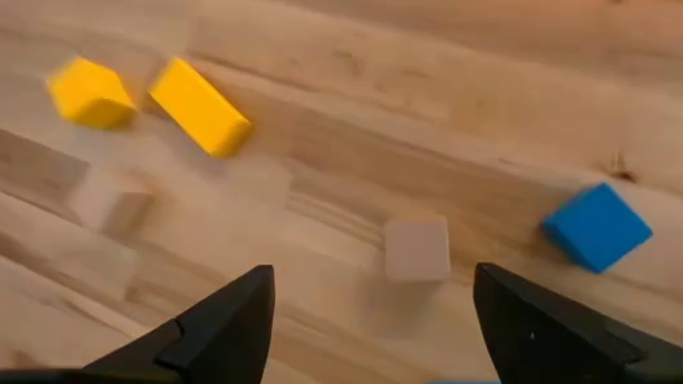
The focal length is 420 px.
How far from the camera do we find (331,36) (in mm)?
252

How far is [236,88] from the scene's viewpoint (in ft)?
0.869

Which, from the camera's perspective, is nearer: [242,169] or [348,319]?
[348,319]

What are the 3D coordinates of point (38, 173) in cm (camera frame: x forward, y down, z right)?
(29.9, -1.3, -21.7)

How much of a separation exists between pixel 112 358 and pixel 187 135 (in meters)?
0.228

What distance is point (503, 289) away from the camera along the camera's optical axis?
8.9cm

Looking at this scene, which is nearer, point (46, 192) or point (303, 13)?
point (303, 13)

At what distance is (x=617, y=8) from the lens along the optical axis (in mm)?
216

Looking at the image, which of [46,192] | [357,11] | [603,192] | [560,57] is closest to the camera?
[603,192]

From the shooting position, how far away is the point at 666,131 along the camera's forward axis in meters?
0.206

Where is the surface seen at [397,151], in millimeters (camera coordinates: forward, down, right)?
(238, -23, 32)

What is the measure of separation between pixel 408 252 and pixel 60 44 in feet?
0.932

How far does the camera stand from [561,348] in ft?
0.230

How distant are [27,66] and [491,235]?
340 millimetres

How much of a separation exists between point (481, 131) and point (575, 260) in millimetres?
80

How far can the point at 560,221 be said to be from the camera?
189 mm

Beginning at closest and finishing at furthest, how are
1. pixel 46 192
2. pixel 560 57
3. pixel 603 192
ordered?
pixel 603 192 < pixel 560 57 < pixel 46 192

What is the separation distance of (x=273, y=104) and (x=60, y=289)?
19.9 centimetres

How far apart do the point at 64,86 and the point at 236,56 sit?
0.354 ft

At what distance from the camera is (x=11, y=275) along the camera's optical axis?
11.79 inches

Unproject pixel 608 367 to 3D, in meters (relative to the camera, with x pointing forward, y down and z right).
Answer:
(0.060, 0.025, 0.039)

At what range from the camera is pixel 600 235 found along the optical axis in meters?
0.184
